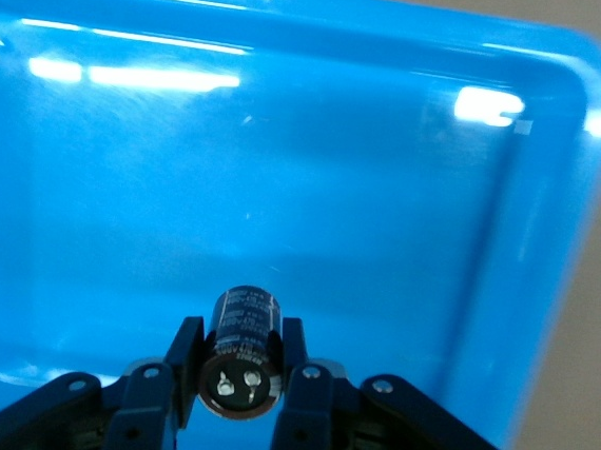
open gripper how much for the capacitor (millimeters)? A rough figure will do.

23

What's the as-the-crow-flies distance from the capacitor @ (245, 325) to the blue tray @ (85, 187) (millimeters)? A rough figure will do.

131

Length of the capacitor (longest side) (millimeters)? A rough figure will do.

50

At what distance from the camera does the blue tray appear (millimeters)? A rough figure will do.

222

